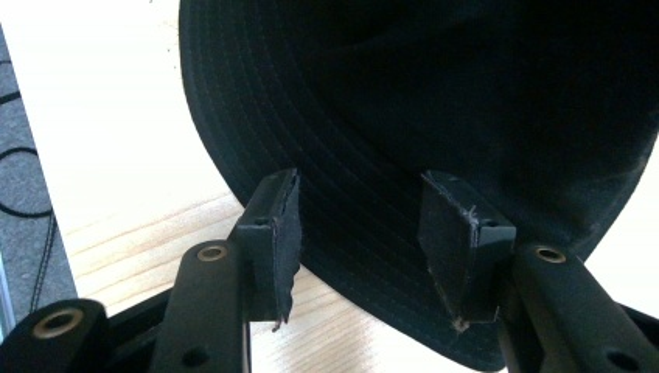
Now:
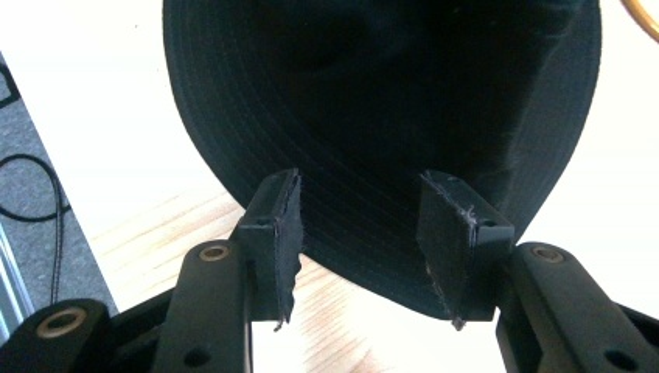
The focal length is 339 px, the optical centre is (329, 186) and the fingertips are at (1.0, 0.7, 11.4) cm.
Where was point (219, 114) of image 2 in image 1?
[232, 100]
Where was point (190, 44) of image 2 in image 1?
[208, 22]
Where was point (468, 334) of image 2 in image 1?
out of view
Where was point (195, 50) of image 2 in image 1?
[212, 29]
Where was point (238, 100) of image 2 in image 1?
[256, 85]
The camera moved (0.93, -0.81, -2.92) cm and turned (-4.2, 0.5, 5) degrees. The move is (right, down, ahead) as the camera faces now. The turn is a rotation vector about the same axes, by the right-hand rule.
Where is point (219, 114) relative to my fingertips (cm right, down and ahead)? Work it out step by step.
In image 1: (232, 100)
Lens distortion: small
With the camera's turn undone = (232, 100) rotated by (4.2, -0.5, -5) degrees = (218, 82)
Parallax in y = 82 - 114 = -32 px
Pixels from centre = 82 - 186 = -104 px
Depth = (focal length * move down - pixels from centre * move ahead) / parallax = (339 * (-0.81) - (-104) * (-2.92)) / (-32) = (-274.59 - 303.68) / (-32) = -578.27 / (-32) = 18.1 cm
Right of the camera = (x - centre x) * depth / focal length = (219 - 329) * 18.1 / 339 = -5.9 cm
Down from the camera = (y - centre y) * depth / focal length = (114 - 186) * 18.1 / 339 = -3.8 cm
From the fingertips = (right, down, depth) - fingertips = (-5.9, -3.8, 18.1) - (1.0, 0.7, 11.4) = (-6.9, -4.5, 6.7) cm
Between the fingers? no
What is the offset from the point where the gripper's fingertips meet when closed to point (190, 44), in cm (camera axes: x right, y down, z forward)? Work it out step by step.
In image 1: (208, 22)
Lens distortion: small
With the camera's turn undone = (208, 22) rotated by (4.2, -0.5, -5) degrees = (184, 2)
Parallax in y = 2 - 44 = -42 px
Pixels from centre = 2 - 186 = -184 px
Depth = (focal length * move down - pixels from centre * move ahead) / parallax = (339 * (-0.81) - (-184) * (-2.92)) / (-42) = (-274.59 - 537.28) / (-42) = -811.87 / (-42) = 19.3 cm
Right of the camera = (x - centre x) * depth / focal length = (190 - 329) * 19.3 / 339 = -7.9 cm
Down from the camera = (y - centre y) * depth / focal length = (44 - 186) * 19.3 / 339 = -8.1 cm
From the fingertips = (right, down, depth) - fingertips = (-7.9, -8.1, 19.3) - (1.0, 0.7, 11.4) = (-8.9, -8.8, 7.9) cm
Between the fingers? no
